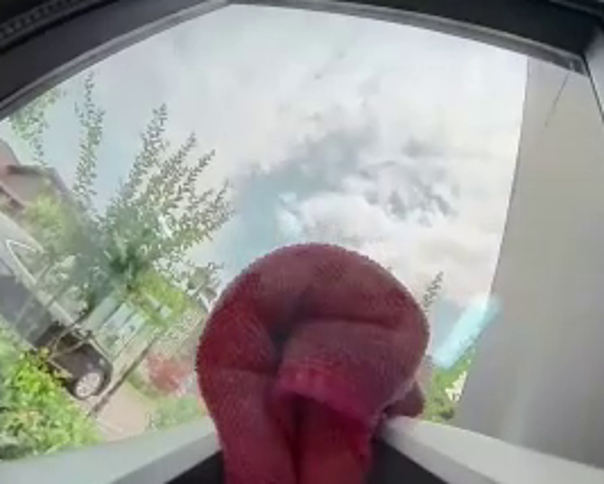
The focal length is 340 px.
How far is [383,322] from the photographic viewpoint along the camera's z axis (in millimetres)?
80

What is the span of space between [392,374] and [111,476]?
0.064 meters

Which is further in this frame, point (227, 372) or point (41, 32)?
point (41, 32)

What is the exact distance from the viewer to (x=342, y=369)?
0.073 m

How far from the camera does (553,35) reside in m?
0.360

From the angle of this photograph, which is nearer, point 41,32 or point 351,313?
point 351,313

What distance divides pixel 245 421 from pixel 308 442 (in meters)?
0.015

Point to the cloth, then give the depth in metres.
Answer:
(304, 333), 0.081 metres

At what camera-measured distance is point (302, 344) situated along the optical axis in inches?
3.10

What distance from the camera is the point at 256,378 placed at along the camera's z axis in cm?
7.7

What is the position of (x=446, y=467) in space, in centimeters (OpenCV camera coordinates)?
(3.0, 4.7, 6.0)

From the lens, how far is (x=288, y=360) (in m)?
0.078

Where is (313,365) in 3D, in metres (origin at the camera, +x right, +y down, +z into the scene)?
(0.002, 0.028, 0.074)

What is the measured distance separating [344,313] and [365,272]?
1.2 centimetres

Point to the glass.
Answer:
[349, 150]

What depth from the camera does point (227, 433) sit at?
0.072 m

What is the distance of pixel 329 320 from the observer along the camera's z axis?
8.3 cm

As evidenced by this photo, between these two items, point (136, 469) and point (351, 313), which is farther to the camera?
point (351, 313)
